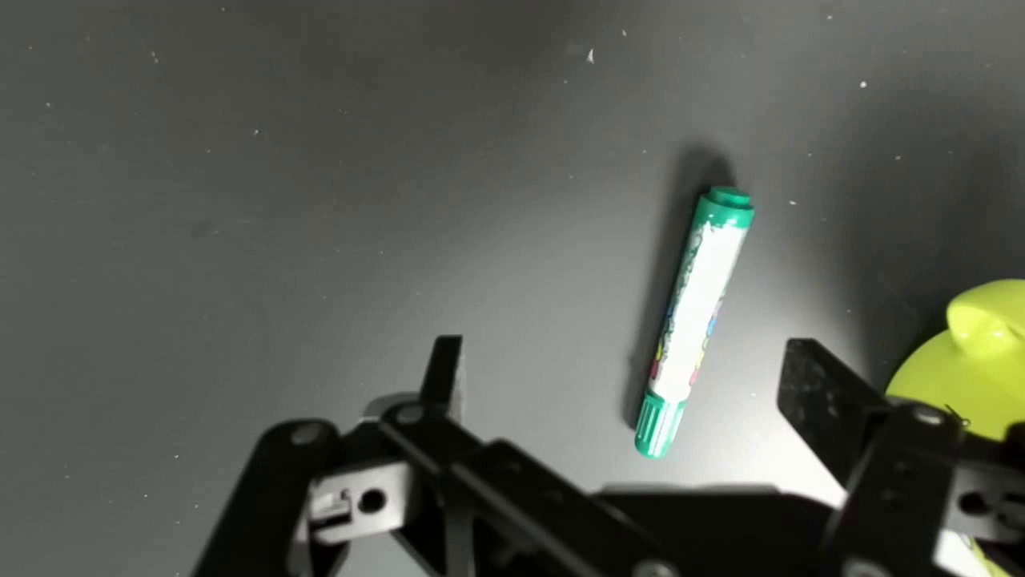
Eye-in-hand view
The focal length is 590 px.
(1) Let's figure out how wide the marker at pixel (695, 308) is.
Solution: 0.019 m
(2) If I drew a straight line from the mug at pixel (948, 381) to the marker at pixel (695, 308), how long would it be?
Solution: 0.096 m
